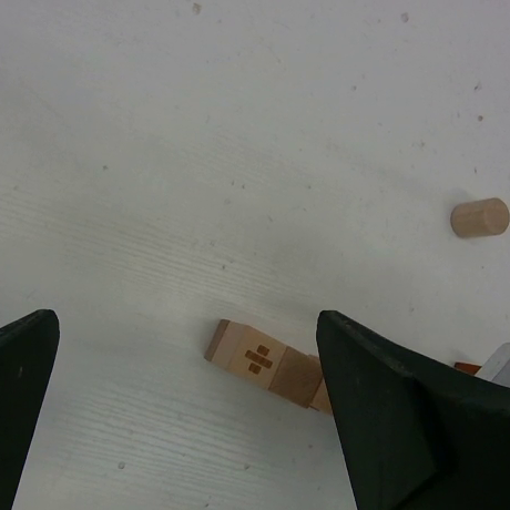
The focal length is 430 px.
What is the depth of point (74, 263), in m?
0.268
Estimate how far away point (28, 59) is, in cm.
26.4
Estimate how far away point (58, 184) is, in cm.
26.7
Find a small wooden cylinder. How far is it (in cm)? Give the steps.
Location: (479, 217)
Opposite edges: (478, 200), (482, 237)
Size in the image = sqrt((482 - 478)^2 + (237 - 200)^2) = 37 px
Physical size ≈ 2.9 cm
Distance from the camera = focal length * physical size / size in the image = 430 * 2.9 / 37 = 33.7 cm
